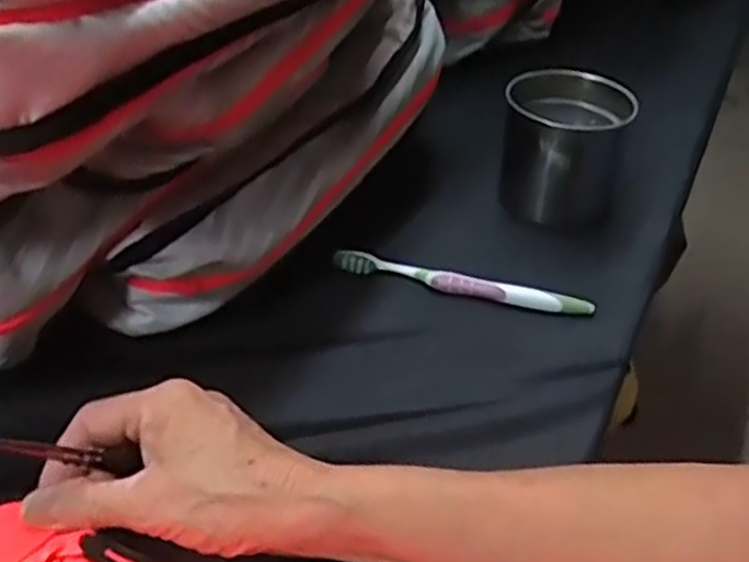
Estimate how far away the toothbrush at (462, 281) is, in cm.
54.7
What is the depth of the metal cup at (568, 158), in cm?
63.9
